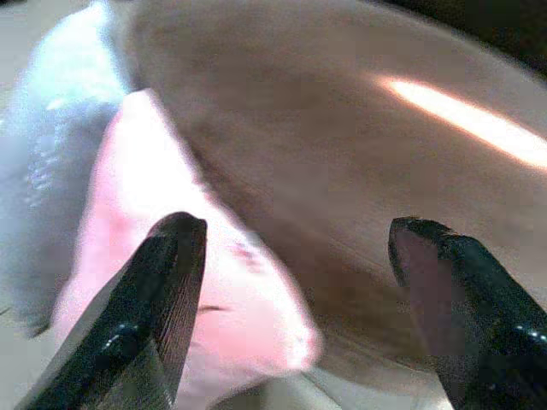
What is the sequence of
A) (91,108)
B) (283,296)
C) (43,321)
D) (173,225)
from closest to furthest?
(173,225) → (283,296) → (91,108) → (43,321)

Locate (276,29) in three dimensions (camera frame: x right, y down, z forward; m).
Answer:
(0.003, -0.160, 0.321)

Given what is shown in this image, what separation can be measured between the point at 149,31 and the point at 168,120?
115 millimetres

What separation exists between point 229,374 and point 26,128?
314 millimetres

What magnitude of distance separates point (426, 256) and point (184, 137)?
0.847ft

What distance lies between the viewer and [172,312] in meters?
0.07

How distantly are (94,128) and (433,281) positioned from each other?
1.069 feet

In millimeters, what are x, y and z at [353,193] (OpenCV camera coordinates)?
(56, -6, 242)

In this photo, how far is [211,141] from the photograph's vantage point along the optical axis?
0.938 feet

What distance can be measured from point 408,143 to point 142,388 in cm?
24.0

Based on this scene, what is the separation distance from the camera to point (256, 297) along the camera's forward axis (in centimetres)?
21.6

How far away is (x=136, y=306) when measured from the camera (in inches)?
2.39

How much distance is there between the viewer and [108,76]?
1.098 feet

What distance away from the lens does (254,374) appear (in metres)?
0.21

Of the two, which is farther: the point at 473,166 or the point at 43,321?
the point at 43,321

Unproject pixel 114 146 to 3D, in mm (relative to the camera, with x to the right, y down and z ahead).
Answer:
(-130, -46, 284)

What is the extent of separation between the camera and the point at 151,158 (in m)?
0.27

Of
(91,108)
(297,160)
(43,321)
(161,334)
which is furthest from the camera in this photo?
(43,321)

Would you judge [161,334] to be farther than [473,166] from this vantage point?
No

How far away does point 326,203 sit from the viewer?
248 millimetres

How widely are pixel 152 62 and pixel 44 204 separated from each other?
19.5cm

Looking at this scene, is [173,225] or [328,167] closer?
[173,225]

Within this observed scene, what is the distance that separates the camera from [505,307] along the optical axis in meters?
0.06
